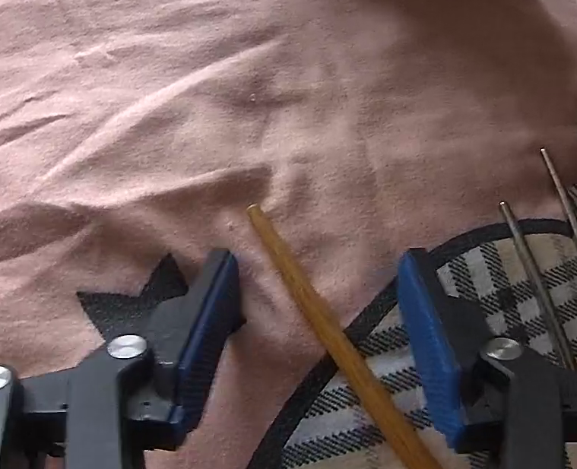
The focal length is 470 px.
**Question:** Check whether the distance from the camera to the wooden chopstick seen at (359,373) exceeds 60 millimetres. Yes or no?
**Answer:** yes

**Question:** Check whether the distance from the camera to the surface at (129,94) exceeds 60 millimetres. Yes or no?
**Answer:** yes

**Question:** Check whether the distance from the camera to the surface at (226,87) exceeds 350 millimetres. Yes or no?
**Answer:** no

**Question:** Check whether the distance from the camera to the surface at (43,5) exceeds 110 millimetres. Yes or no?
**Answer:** yes

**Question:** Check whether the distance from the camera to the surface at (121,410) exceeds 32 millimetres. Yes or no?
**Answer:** yes

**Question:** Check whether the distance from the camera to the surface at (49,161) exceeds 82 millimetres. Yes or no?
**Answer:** yes

